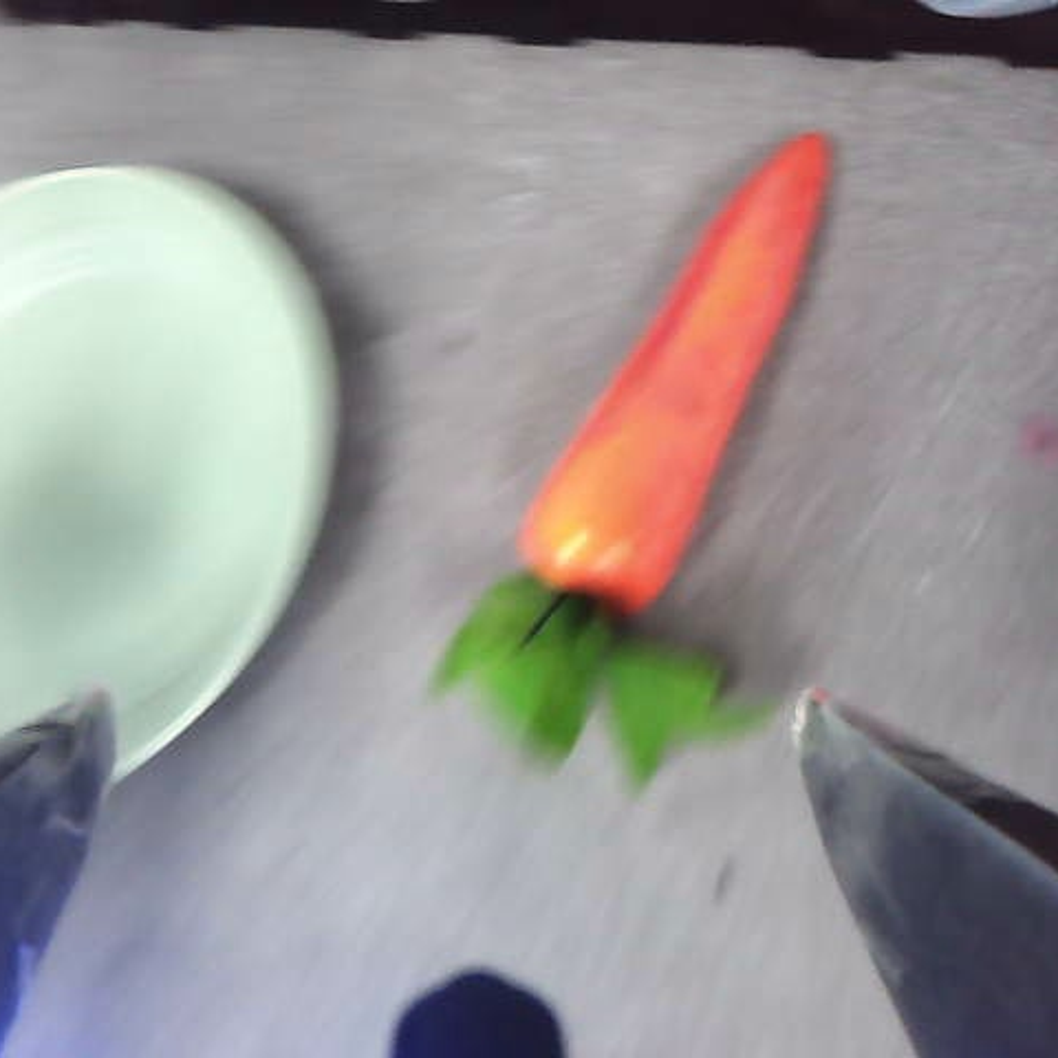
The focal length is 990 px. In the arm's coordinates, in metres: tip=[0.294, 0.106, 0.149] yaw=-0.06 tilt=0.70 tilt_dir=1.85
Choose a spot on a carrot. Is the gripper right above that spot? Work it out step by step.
Carrot: at (688, 386)
Going straight down, the gripper lands at: (598, 767)
Offset right in the image: about 0.029 m
Offset up in the image: about 0.092 m
Image right, in the arm's axes = (cos(yaw), sin(yaw)) = (cos(-0.06), sin(-0.06)) = (0.998, -0.060)
Image up, in the arm's axes = (-sin(yaw), cos(yaw)) = (0.060, 0.998)
Move = offset right * image right + offset up * image up = 0.029 * (0.998, -0.060) + 0.092 * (0.060, 0.998) = (0.034, 0.090) m
New position = tip + move = (0.294, 0.106) + (0.034, 0.090) = (0.328, 0.196) m
Length of the move = sqrt(0.034^2 + 0.090^2) = 0.096 m
Lined up (within 0.02 m)? 0.096 >= 0.02, so no
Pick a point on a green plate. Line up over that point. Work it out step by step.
Green plate: at (38, 463)
Going straight down, the gripper lands at: (598, 767)
Offset right in the image: about -0.188 m
Offset up in the image: about 0.100 m
Image right, in the arm's axes = (cos(yaw), sin(yaw)) = (cos(-0.06), sin(-0.06)) = (0.998, -0.060)
Image up, in the arm's axes = (-sin(yaw), cos(yaw)) = (0.060, 0.998)
Move = offset right * image right + offset up * image up = -0.188 * (0.998, -0.060) + 0.100 * (0.060, 0.998) = (-0.182, 0.111) m
New position = tip + move = (0.294, 0.106) + (-0.182, 0.111) = (0.112, 0.217) m
Length of the move = sqrt((-0.182)^2 + 0.111^2) = 0.213 m
Lined up to begin with (within 0.02 m)? 0.213 >= 0.02, so no
